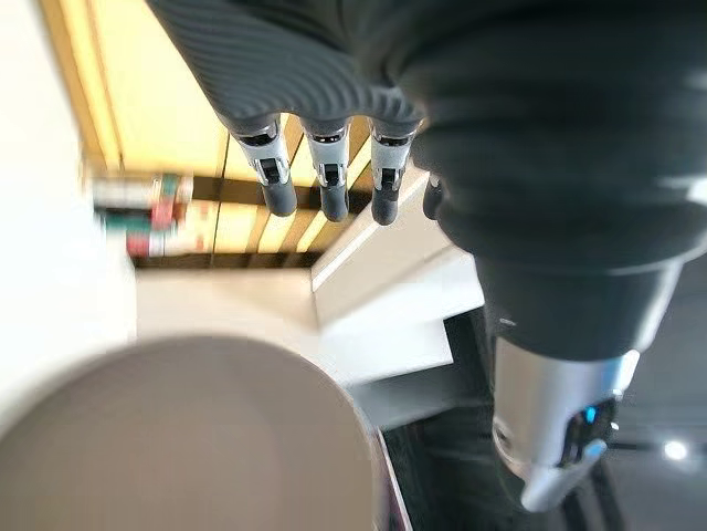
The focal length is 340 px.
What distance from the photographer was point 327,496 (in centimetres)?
17.5

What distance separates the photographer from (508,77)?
5.1 cm

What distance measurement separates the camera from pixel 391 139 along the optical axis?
14.6cm

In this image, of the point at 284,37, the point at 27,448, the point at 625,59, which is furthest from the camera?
the point at 27,448

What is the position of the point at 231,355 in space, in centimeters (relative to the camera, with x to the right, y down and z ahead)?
(-6.0, 3.3, 16.0)

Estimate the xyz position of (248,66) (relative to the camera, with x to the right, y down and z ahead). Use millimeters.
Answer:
(-26, -50, 79)

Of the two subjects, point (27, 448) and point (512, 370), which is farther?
point (27, 448)

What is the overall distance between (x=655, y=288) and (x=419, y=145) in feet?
0.174

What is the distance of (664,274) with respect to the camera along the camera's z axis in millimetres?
64

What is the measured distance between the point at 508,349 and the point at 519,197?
43mm

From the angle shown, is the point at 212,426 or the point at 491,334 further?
the point at 212,426

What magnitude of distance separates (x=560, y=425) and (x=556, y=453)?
0.019m

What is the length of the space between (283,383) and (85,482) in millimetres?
91

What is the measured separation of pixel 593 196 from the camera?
0.183 feet

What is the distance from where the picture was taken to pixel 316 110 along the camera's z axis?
0.305 ft

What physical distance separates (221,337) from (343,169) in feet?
0.325

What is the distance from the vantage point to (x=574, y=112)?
0.163 feet

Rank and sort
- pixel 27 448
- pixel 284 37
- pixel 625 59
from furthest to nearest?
pixel 27 448 → pixel 284 37 → pixel 625 59

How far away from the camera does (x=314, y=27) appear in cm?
6.7

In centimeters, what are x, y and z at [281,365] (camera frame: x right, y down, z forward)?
(-3.8, 3.8, 16.4)

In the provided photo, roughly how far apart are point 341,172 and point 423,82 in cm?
11.6

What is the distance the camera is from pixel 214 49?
0.075 m

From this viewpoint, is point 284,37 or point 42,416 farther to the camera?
point 42,416
